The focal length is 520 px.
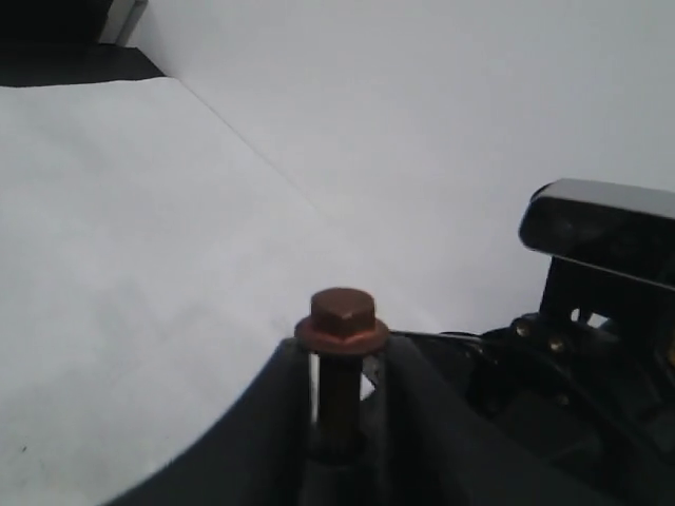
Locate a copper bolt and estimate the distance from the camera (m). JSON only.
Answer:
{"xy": [341, 316], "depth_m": 0.107}

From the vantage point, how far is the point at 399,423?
86 mm

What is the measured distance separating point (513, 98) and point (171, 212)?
374mm

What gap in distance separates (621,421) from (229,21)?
2.055 feet

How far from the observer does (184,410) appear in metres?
0.396

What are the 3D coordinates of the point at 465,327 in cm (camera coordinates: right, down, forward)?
(16.2, 12.3, 66.5)

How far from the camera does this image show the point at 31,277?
15.43 inches

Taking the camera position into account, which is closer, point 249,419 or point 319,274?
point 249,419

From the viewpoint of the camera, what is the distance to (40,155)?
0.477 metres

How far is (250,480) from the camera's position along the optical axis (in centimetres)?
6.6

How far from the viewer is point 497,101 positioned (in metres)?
0.560

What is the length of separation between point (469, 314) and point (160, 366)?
1.288 feet

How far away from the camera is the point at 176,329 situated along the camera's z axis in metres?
0.440

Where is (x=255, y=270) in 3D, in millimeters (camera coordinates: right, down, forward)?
(-87, 42, 546)

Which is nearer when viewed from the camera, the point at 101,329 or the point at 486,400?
the point at 486,400

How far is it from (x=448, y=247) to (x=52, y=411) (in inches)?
17.69

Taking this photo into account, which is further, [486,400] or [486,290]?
[486,290]

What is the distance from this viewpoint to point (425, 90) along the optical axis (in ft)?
1.921
